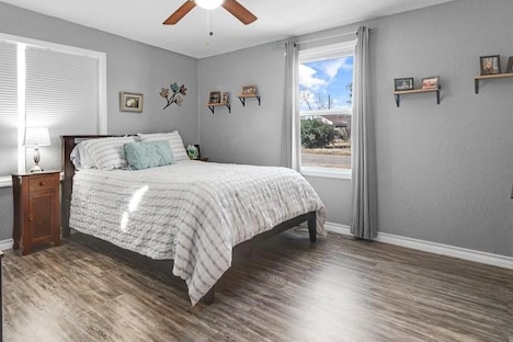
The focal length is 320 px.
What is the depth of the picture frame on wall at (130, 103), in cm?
448.4
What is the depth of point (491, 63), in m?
2.904
